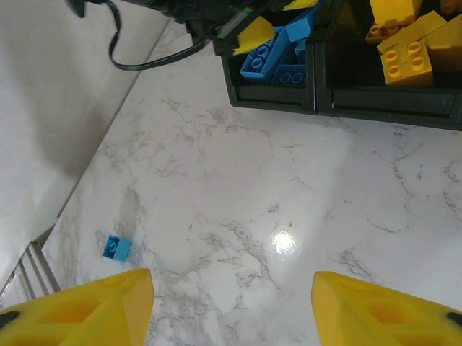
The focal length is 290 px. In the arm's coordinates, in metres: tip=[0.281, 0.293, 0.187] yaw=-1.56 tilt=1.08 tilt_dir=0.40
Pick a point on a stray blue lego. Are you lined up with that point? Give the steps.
Stray blue lego: pixel (115, 246)
Spot straight below the gripper: (363, 316)
Error right in the image: about -0.305 m
Error up in the image: about 0.095 m
Image right, in the arm's axes = (cos(yaw), sin(yaw)) = (cos(-1.56), sin(-1.56)) = (0.011, -1.000)
Image up, in the arm's axes = (-sin(yaw), cos(yaw)) = (1.000, 0.011)
Move = error right * image right + error up * image up = -0.305 * (0.011, -1.000) + 0.095 * (1.000, 0.011) = (0.092, 0.306) m
New position = tip + move = (0.281, 0.293) + (0.092, 0.306) = (0.373, 0.599) m
Length of the move = sqrt(0.092^2 + 0.306^2) = 0.320 m
Lined up (within 0.02 m)? 0.320 >= 0.02, so no
